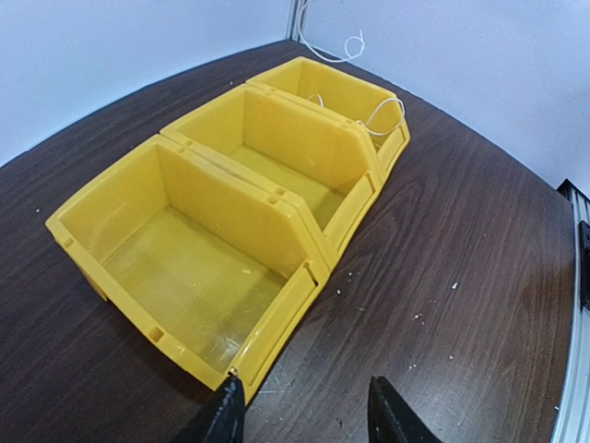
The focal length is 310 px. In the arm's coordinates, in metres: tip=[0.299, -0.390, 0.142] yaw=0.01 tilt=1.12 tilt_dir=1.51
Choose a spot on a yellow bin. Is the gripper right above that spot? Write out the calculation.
Yellow bin: at (212, 263)
Spot straight below the gripper: (278, 421)
Gap right in the picture: about -0.063 m
Gap up in the picture: about 0.124 m
Picture right, in the arm's axes = (cos(yaw), sin(yaw)) = (cos(0.01), sin(0.01)) = (1.000, 0.010)
Picture up, in the arm's axes = (-sin(yaw), cos(yaw)) = (-0.010, 1.000)
Move = gap right * picture right + gap up * picture up = -0.063 * (1.000, 0.010) + 0.124 * (-0.010, 1.000) = (-0.064, 0.123) m
New position = tip + move = (0.299, -0.390) + (-0.064, 0.123) = (0.235, -0.267) m
Length of the move = sqrt((-0.064)^2 + 0.123^2) = 0.139 m
Lined up (within 0.02 m)? 0.139 >= 0.02, so no
